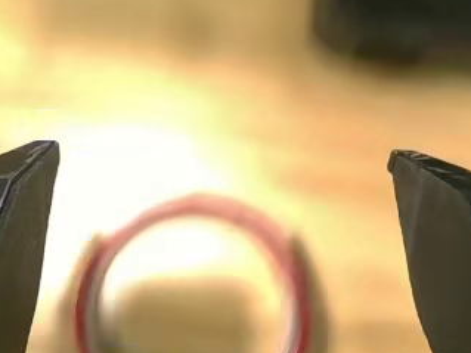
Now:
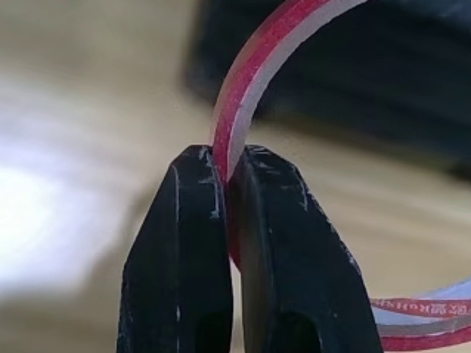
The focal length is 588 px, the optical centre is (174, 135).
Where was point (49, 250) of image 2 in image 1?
[190, 238]
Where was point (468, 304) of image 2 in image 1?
out of view
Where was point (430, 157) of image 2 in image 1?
out of view
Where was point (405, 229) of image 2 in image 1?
out of view
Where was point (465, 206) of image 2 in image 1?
out of view
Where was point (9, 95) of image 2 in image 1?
[125, 76]
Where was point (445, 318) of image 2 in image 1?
out of view
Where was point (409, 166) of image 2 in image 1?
out of view
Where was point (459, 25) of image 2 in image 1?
out of view
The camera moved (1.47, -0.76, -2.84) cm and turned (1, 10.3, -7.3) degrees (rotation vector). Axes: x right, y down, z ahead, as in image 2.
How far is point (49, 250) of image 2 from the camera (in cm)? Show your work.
Same point in image 1: (190, 238)
Lens distortion: small
With the camera's turn undone = (190, 238) rotated by (-1, -10.3, 7.3) degrees = (70, 244)
Parallax in x = 70 - 49 = 21 px
Pixels from centre = 70 - 174 = -104 px
Depth = (focal length * move right - pixels from centre * move ahead) / parallax = (588 * 1.47 - (-104) * (-2.84)) / 21 = (864.36 - 295.36) / 21 = 569 / 21 = 27.1 cm
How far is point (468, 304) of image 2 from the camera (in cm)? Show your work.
Same point in image 1: out of view, so can't triangulate
Depth: about 14.3 cm
